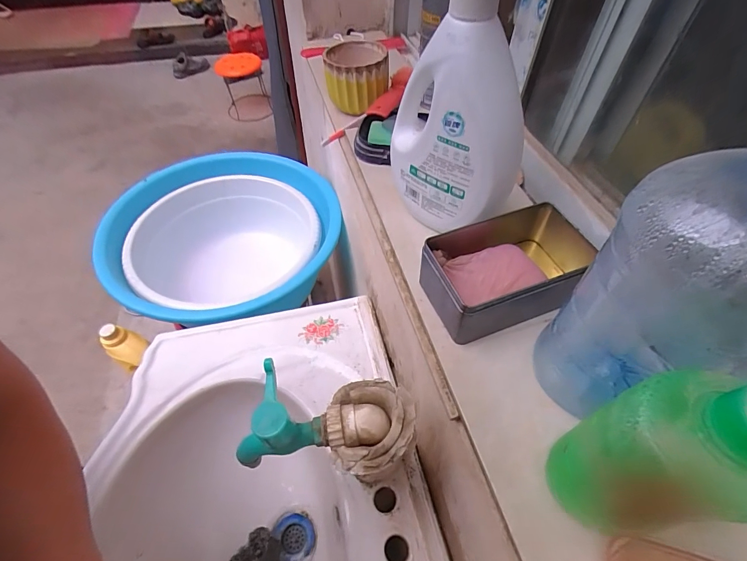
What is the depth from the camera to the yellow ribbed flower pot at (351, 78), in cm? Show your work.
Edges: (355, 40), (355, 116)
Physical size across the view ≈ 11.6 cm
Size in pixels = 116 - 40 = 76 px
Focal length ≈ 370 px
Distance = focal length * physical size / size in pixels = 370 * 11.6 / 76 = 56.5 cm
